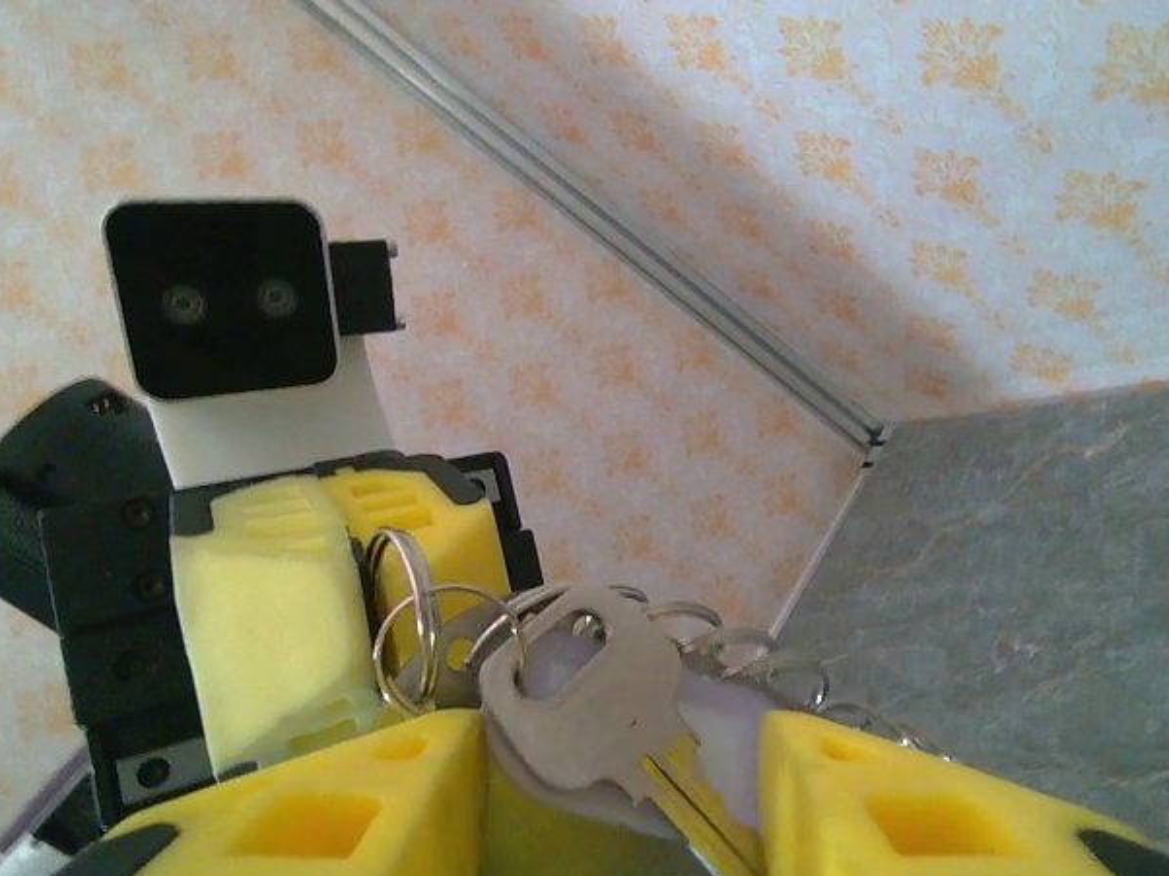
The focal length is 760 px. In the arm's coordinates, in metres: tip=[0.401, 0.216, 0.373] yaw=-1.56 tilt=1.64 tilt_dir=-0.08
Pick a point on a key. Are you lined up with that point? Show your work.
Key: pixel (577, 684)
Going straight down, the gripper lands at: (628, 746)
Error right in the picture ≈ 0.000 m
Error up in the picture ≈ 0.005 m
Picture right, in the arm's axes = (cos(yaw), sin(yaw)) = (cos(-1.56), sin(-1.56)) = (0.011, -1.000)
Picture up, in the arm's axes = (-sin(yaw), cos(yaw)) = (1.000, 0.011)
Move = error right × picture right + error up × picture up = 0.000 × (0.011, -1.000) + 0.005 × (1.000, 0.011) = (0.005, 0.000) m
Goal = tip + move = (0.401, 0.216) + (0.005, 0.000) = (0.406, 0.216) m
Length of the move = √(0.005² + 0.000²) = 0.005 m
Lined up (within 0.02 m)? 0.005 < 0.02, so yes
